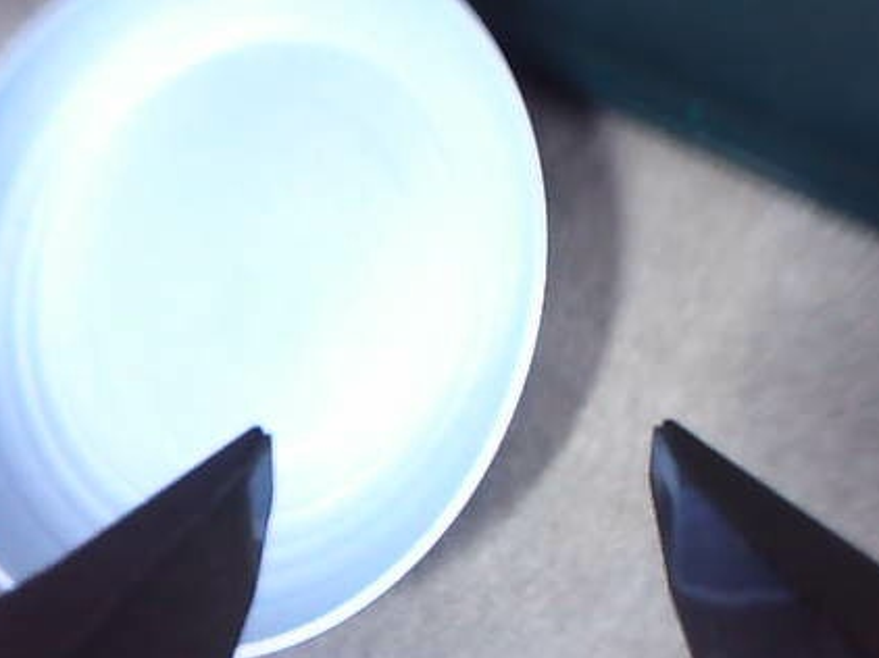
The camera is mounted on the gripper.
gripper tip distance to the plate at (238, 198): 17 centimeters
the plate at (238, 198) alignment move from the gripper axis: left: 7 centimeters and down: 2 centimeters
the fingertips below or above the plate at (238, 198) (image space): below
